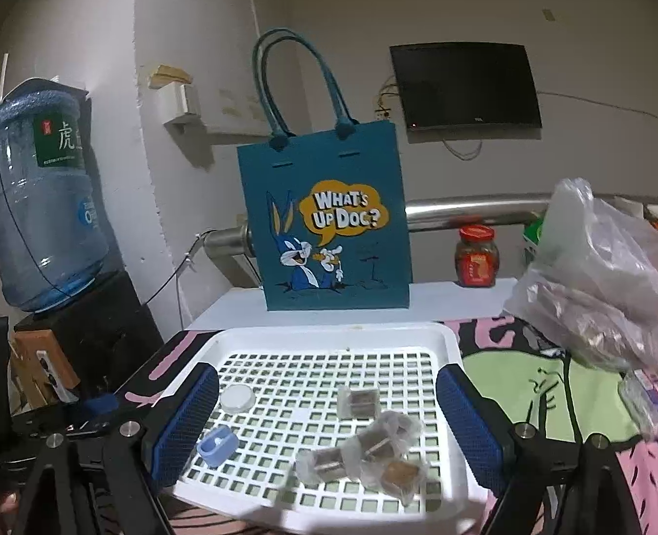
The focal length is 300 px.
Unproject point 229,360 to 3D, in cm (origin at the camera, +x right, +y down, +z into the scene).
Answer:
(-13.5, 12.5, 37.7)

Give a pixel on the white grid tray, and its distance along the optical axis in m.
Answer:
[451, 347], 0.295 m

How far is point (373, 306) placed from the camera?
48.7 centimetres

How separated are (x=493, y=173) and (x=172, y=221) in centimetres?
152.1

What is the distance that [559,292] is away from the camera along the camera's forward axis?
0.293 m

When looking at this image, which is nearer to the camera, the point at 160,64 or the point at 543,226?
the point at 543,226

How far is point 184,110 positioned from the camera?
49.5cm

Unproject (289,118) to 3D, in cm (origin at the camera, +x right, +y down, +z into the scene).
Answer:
(-17.1, -65.0, 118.6)

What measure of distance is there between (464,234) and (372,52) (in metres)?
1.398

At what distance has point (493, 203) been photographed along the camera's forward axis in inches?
19.40

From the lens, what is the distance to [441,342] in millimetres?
319

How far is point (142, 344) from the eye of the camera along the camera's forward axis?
0.523 meters

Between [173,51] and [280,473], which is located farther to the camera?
[173,51]

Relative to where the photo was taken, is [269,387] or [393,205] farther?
[393,205]

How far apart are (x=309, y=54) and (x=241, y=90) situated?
88.5cm

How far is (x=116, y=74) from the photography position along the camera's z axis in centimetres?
40.2

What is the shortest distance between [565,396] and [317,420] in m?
0.259

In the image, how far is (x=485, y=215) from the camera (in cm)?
49.7
